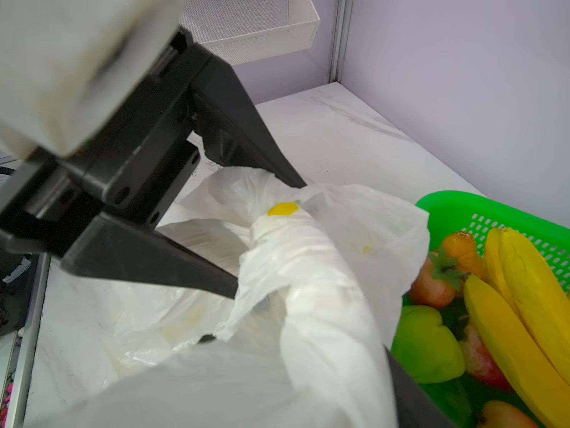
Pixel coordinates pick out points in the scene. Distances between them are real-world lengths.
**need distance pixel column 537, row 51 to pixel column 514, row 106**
6.9cm

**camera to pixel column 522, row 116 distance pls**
36.2cm

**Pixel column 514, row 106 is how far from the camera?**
36.7cm

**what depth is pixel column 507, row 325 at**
22.5cm

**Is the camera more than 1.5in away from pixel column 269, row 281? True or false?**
true

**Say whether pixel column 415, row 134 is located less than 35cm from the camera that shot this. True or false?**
false

